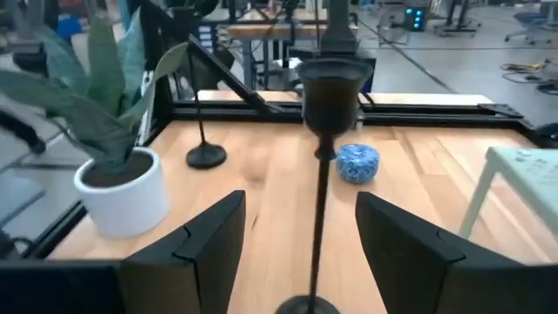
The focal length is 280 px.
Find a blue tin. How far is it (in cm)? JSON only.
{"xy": [357, 162], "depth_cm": 40.6}
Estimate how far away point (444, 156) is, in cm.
48.1
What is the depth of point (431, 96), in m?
0.70
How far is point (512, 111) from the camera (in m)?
0.58
